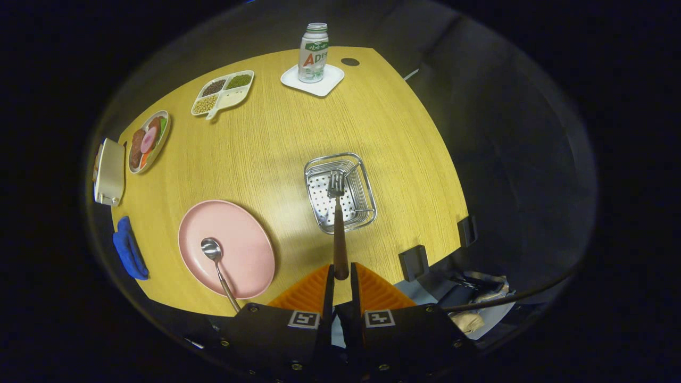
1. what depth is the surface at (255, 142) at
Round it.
Looks like 29 cm.
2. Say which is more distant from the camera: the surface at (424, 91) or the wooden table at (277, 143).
The surface at (424, 91), I'd say.
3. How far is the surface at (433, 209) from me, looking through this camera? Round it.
Its depth is about 35 cm.
